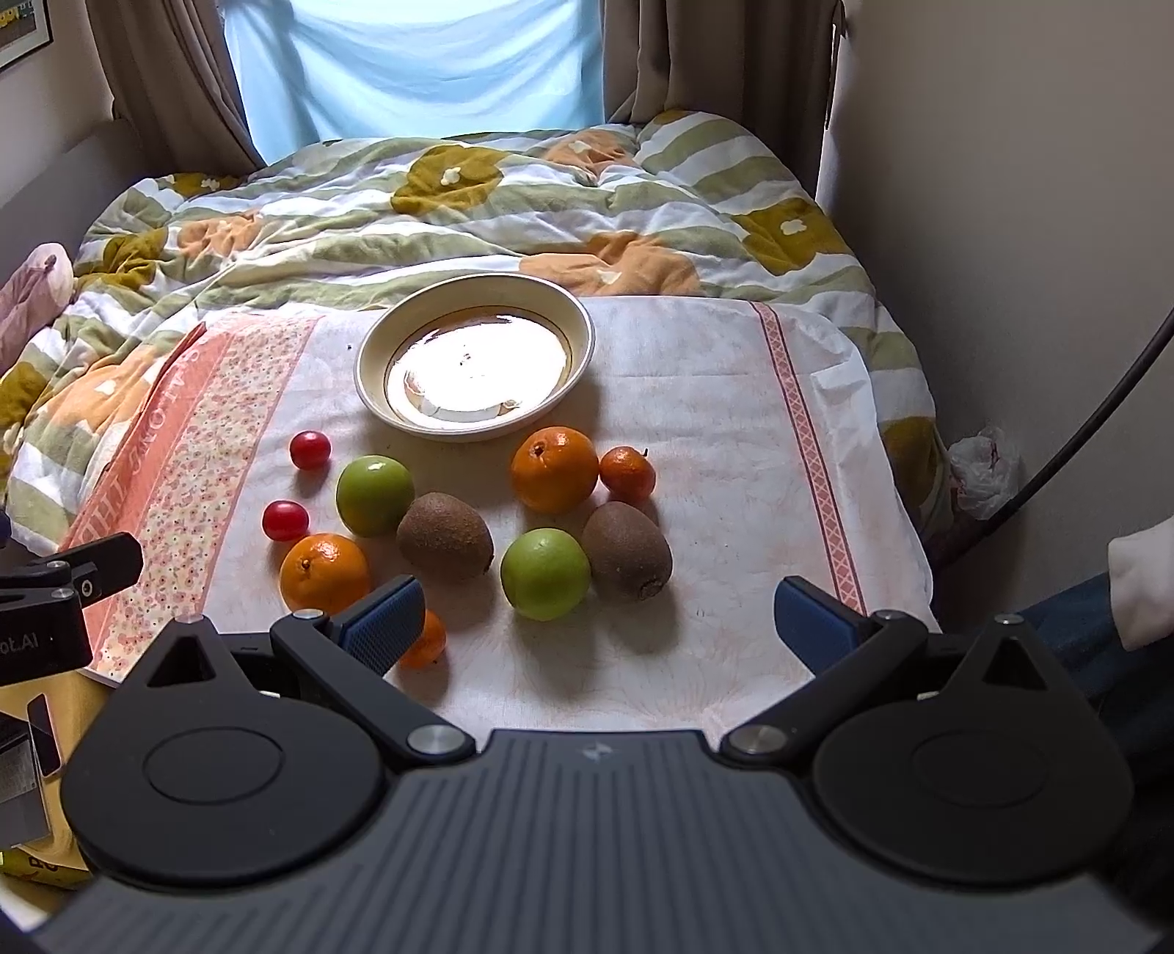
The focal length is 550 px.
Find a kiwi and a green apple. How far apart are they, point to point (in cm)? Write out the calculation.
Kiwi: at (629, 555), depth ~ 31.6 cm
Green apple: at (544, 564), depth ~ 30.2 cm
Difference across the image ~ 4.9 cm
Depth difference = 31.6 - 30.2 = 1.4 cm
Total distance = sqrt(difference across the image**2 + depth difference**2) = sqrt(4.9**2 + 1.4**2) = 5.1 cm
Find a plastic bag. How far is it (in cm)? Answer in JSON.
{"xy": [984, 461], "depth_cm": 72.3}
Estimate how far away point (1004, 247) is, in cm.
66.7
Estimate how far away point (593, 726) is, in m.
0.28
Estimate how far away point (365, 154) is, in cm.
113.6
